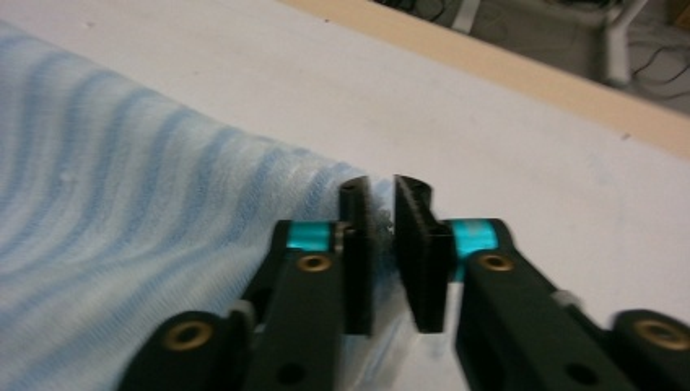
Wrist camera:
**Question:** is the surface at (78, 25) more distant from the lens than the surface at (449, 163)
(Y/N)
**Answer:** Y

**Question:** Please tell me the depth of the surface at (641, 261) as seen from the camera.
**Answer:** 16.0 cm

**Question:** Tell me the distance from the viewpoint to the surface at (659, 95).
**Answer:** 123.7 cm

